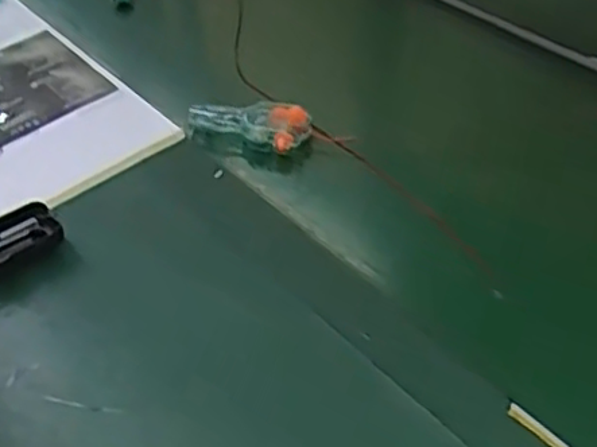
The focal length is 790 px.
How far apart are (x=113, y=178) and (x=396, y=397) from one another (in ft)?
1.17

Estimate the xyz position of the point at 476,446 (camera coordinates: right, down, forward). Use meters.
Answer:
(0.118, 0.148, 0.525)

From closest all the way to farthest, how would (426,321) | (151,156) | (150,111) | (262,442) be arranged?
1. (262,442)
2. (426,321)
3. (151,156)
4. (150,111)

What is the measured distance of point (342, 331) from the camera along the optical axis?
61.3 centimetres

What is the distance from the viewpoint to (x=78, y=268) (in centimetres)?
67.6

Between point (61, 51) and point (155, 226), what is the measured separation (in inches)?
13.78

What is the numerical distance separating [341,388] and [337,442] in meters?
0.04

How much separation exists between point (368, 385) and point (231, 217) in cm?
23.4

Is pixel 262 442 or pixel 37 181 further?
pixel 37 181

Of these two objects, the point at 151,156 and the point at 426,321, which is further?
the point at 151,156

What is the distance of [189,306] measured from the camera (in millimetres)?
656

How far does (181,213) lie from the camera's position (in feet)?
2.39

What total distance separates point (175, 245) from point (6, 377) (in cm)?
18.3

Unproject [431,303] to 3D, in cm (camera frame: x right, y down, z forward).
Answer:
(10.7, 6.4, 63.3)

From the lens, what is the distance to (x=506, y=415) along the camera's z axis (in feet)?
1.77

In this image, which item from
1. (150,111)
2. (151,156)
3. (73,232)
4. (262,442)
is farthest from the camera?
(150,111)

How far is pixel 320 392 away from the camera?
571mm

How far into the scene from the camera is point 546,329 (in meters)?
0.93

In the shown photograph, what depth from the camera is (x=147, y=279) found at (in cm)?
67.3

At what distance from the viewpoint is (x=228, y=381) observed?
1.949 ft

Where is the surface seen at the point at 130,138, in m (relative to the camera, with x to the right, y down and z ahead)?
(-0.182, -0.092, 0.852)

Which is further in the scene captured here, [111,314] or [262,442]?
[111,314]

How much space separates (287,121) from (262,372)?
0.29 m
